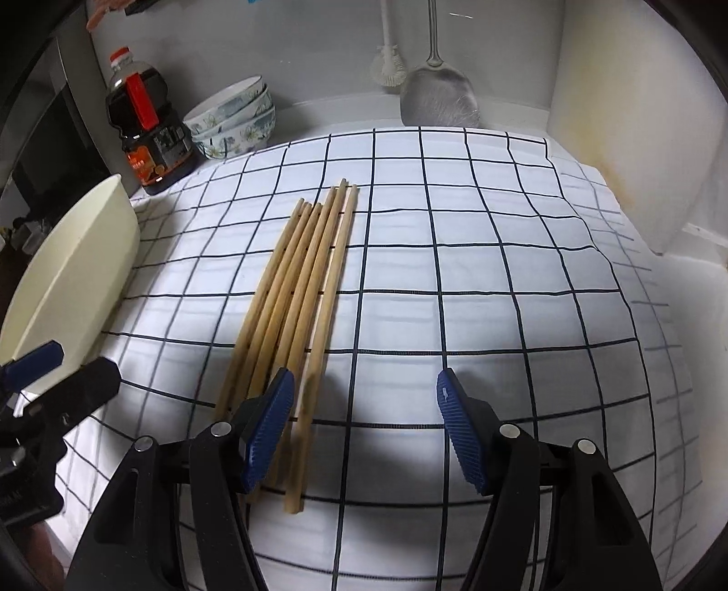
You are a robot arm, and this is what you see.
Q: If you measured from the camera, would pixel (445, 379) or pixel (526, 248) be closer?
A: pixel (445, 379)
Q: i need the depth for pixel (528, 405)
(Unit: centimeters) Leave out the unit.
A: 12.2
Q: What's the z-distance of pixel (355, 148) from the camera in centimeters? Leave out the unit.
A: 24.9
Q: What is the depth value of pixel (391, 363) in centimeters? Leave out the unit.
A: 14.4
Q: Distance between pixel (391, 363) and pixel (445, 379) please
(Unit: centimeters) Leave out the unit.
A: 3.8
Q: Guess how far pixel (535, 397) is from the lens. (Unit: centimeters) Leave out the unit.
A: 12.3
Q: How long would a straight line from pixel (526, 248) to pixel (355, 148) be in centimeters? Leave out the unit.
A: 18.9
